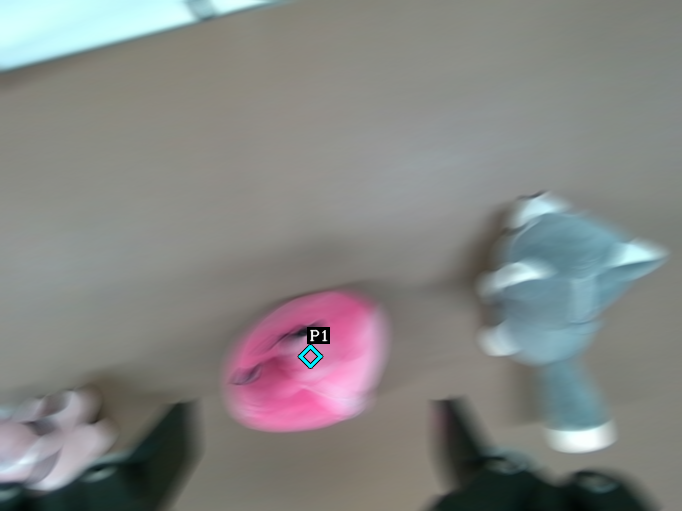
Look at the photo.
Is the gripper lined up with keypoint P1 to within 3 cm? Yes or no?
no
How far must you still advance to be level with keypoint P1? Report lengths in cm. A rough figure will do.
19 cm
